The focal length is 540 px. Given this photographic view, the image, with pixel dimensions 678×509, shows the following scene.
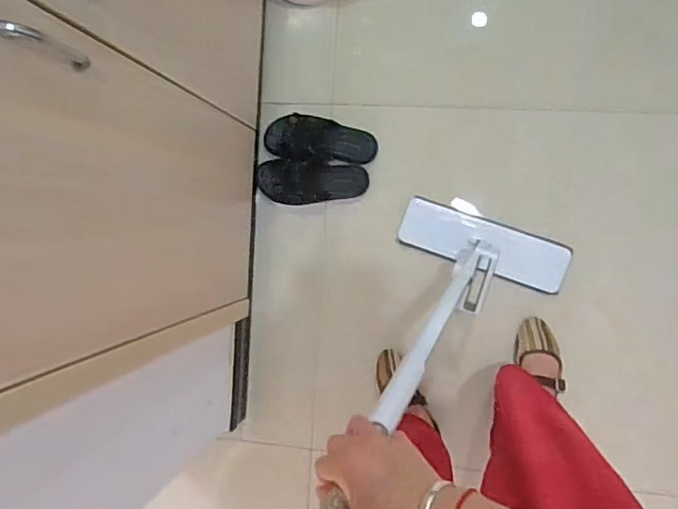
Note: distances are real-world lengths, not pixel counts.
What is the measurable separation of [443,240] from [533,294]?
220 mm

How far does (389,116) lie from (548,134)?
325 millimetres

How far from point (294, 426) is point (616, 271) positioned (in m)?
0.778

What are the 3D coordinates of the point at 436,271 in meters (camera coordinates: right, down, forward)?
(0.214, 0.038, 1.186)

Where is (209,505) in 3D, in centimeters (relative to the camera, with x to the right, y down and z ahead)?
(-31.1, 60.3, 129.5)

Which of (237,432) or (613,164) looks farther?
(237,432)

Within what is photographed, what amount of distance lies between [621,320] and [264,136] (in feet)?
2.816

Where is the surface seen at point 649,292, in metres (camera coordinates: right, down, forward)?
(0.640, 0.077, 1.107)

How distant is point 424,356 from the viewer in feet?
2.137

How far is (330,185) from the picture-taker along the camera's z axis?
1165mm

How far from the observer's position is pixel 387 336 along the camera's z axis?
3.933 ft

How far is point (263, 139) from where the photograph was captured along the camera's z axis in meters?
1.204

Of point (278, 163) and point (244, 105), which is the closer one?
point (244, 105)

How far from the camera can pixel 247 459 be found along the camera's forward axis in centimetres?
127.3

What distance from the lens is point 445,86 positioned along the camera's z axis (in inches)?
46.70

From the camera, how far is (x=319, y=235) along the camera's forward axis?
1.211m

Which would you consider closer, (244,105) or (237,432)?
(244,105)

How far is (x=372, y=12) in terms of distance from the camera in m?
1.170

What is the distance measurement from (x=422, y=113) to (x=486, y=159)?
168 millimetres

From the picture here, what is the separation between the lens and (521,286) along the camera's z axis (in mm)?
1147

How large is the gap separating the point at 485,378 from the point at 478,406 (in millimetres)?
62
